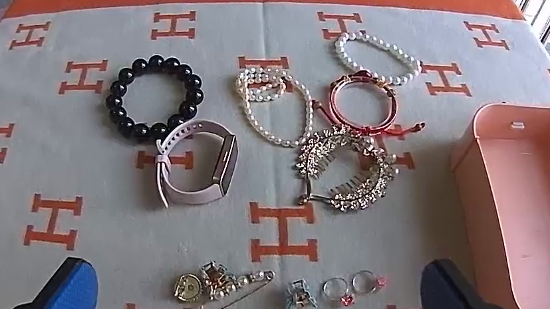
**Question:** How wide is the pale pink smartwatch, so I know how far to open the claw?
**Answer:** Around 5.8 centimetres, I'd say.

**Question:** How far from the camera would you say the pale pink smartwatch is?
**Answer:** Its depth is about 28.8 centimetres.

